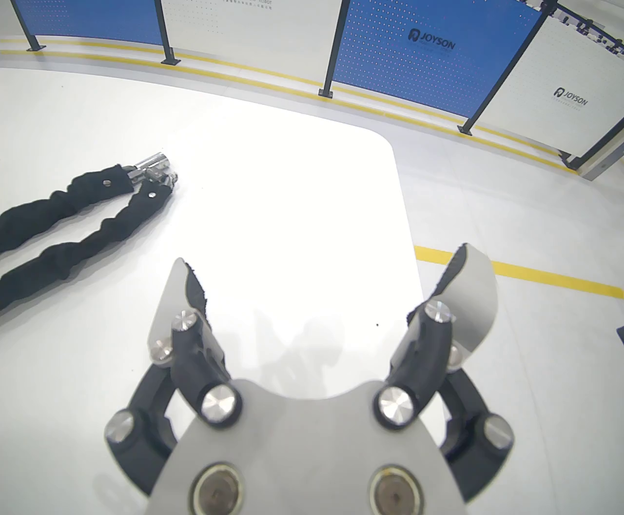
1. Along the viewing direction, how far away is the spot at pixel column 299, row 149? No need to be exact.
Estimated at 35 centimeters.
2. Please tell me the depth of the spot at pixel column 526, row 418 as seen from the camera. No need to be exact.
Maybe 88 centimeters.
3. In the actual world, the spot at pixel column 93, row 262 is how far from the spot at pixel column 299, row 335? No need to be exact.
I get 20 centimeters.
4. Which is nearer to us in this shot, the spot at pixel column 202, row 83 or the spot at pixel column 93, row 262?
It's the spot at pixel column 93, row 262.
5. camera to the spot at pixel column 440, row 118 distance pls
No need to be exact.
The camera is 228 centimeters from the spot at pixel column 440, row 118.
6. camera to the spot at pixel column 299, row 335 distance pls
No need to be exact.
20 centimeters.
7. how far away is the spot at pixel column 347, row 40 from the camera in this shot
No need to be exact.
It's about 183 centimeters away.
